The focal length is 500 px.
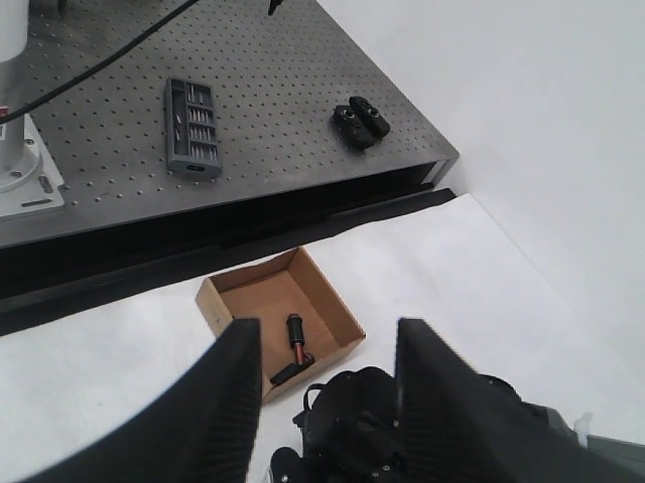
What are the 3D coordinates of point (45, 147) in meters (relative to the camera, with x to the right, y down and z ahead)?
(-0.317, -0.083, 0.573)

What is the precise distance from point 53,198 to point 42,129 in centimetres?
11.2

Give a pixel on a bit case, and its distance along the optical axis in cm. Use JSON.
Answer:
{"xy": [189, 125], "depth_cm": 67.4}

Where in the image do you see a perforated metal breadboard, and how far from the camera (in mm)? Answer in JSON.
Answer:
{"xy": [263, 112], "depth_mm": 797}

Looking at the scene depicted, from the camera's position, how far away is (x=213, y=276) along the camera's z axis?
0.57 m

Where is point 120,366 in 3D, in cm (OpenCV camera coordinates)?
(-20.5, 14.9, 50.7)

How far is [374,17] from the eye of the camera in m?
1.06

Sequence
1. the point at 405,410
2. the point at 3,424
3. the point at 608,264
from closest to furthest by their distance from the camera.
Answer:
the point at 405,410
the point at 3,424
the point at 608,264

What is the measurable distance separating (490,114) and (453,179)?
0.15 metres

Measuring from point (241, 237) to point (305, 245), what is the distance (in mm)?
94

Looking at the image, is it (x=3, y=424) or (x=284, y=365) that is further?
(x=284, y=365)

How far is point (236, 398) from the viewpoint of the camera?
0.09 metres

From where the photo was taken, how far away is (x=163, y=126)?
0.68 metres

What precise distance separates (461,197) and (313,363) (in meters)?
0.54

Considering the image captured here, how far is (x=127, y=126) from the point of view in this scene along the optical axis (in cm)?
65.0

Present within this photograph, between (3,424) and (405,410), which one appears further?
(3,424)

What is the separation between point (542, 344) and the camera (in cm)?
79.7

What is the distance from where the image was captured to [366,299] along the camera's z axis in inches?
27.70

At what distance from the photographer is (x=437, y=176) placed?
1.01 m
